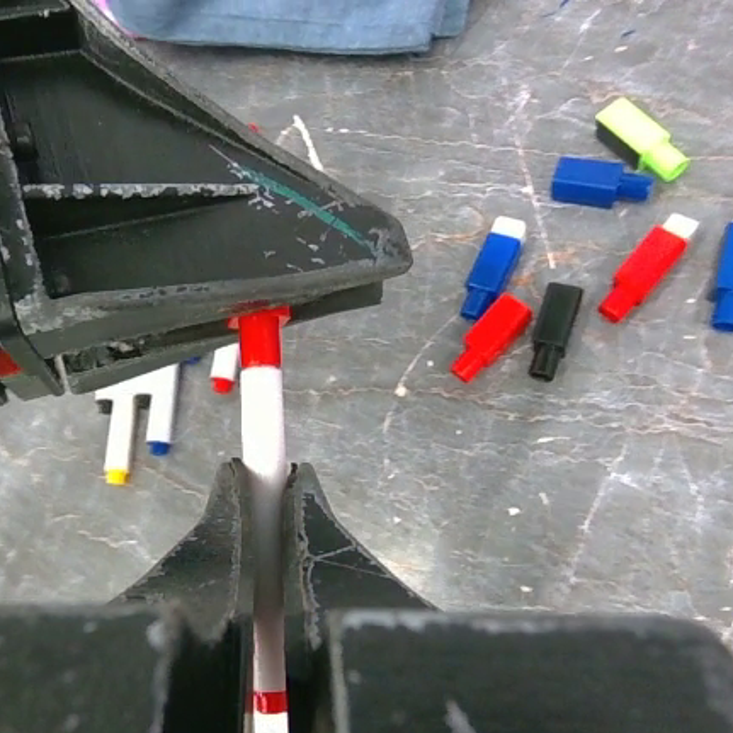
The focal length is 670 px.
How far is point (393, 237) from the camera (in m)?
0.144
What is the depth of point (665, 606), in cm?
20.3
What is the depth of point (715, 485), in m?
0.207
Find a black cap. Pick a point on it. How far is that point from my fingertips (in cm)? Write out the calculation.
Where the fingertips would meet: at (273, 485), depth ~ 14.9 cm
Black cap: at (560, 306), depth ~ 22.9 cm
Forward = object depth - fingertip depth = 22.9 - 14.9 = 8.0 cm
Right of the fingertips ~ 9.8 cm
Down from the fingertips ~ -5.2 cm
Distance = sqrt(forward**2 + right**2 + down**2) = sqrt(8.0**2 + 9.8**2 + (-5.2)**2) = 13.7 cm
